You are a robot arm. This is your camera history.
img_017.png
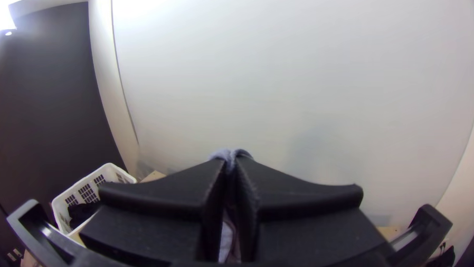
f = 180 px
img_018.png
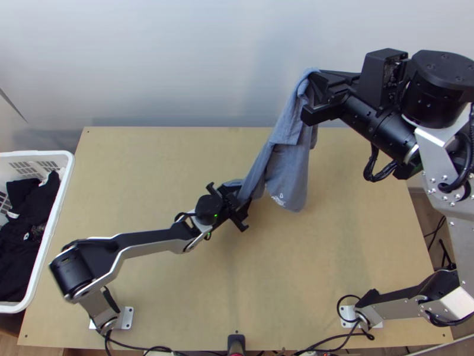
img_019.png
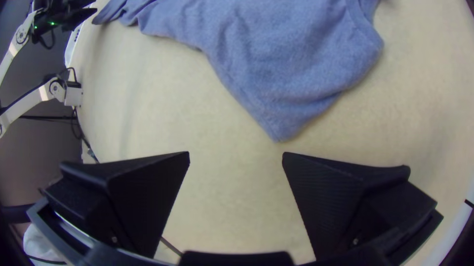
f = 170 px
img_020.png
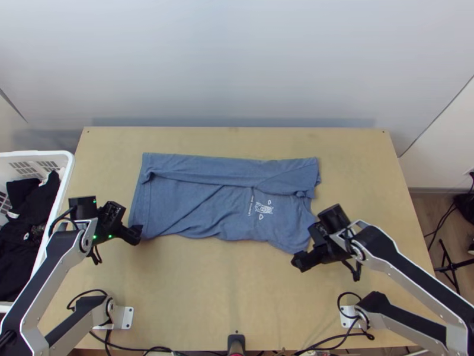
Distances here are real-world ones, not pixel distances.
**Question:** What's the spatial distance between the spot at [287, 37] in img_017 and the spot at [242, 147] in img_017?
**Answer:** 17.5 inches

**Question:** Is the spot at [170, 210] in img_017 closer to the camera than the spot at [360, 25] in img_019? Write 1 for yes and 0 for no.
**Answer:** 1

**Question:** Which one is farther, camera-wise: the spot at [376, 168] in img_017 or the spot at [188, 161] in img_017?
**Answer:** The spot at [188, 161] in img_017

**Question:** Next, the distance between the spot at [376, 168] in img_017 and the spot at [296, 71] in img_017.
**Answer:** 18.0 inches

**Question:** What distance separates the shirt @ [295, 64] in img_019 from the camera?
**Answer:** 5.6 inches

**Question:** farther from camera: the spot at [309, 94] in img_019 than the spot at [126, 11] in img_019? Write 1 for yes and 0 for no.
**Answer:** 0

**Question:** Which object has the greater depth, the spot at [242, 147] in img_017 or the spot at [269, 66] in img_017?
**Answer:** The spot at [242, 147] in img_017

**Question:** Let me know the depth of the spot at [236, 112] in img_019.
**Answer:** 6.6 inches

